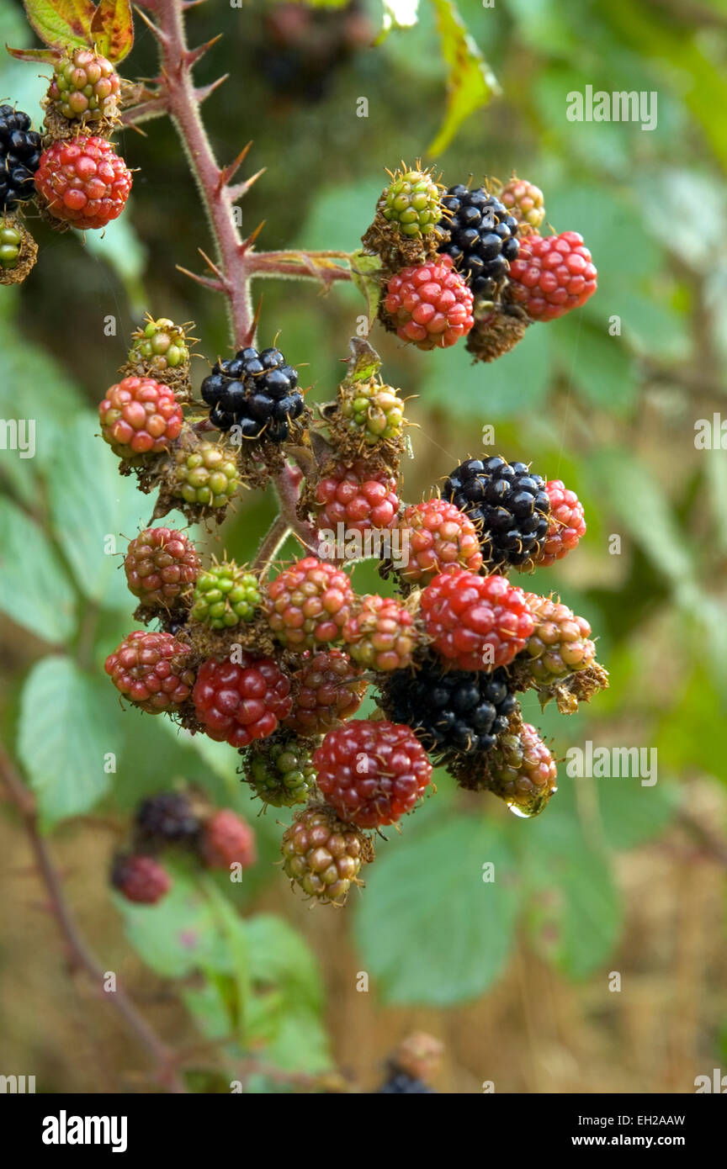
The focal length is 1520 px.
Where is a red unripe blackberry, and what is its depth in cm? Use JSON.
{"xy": [372, 772], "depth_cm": 22.4}
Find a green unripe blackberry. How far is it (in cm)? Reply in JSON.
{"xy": [86, 87], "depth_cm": 24.1}
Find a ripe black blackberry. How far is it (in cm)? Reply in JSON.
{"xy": [449, 707], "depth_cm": 22.8}
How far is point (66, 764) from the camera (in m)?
0.356
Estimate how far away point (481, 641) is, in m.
0.219
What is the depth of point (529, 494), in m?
0.244
